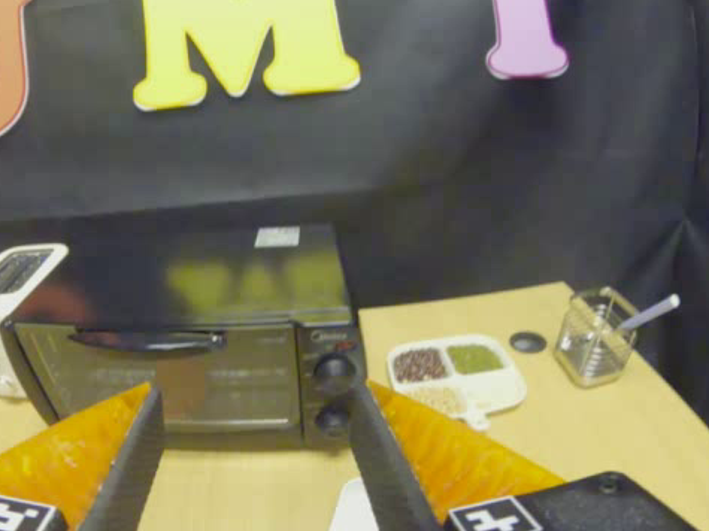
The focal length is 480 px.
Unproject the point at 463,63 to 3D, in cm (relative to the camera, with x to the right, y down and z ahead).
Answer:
(18.6, -35.5, 68.6)

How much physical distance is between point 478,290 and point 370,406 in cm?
76.0

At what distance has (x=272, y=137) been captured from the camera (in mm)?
701

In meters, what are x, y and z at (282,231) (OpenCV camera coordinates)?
(-0.088, -0.047, 0.589)

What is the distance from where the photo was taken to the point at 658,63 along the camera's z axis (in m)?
0.72

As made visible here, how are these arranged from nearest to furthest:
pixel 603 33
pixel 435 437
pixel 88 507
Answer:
1. pixel 88 507
2. pixel 435 437
3. pixel 603 33

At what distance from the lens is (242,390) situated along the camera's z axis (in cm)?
41.4

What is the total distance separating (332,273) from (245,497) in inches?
10.84

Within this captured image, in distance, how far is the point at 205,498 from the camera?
16.12 inches

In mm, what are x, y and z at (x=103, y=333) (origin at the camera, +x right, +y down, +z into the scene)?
(-209, 73, 368)

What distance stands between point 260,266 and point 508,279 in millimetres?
536

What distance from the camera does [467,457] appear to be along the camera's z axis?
0.11 meters

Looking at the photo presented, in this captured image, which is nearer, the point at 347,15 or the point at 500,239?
the point at 347,15

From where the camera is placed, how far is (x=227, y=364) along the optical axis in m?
0.40

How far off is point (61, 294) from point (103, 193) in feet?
1.08

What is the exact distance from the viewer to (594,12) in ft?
2.19

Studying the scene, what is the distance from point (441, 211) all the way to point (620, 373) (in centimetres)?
42.1

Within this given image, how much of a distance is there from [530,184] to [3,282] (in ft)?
2.73

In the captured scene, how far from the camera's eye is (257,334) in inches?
15.08

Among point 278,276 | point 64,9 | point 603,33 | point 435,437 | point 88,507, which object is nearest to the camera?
point 88,507

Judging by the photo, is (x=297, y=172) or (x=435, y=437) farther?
(x=297, y=172)

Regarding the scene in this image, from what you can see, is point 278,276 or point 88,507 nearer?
point 88,507

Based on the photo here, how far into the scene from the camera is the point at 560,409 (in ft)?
1.70
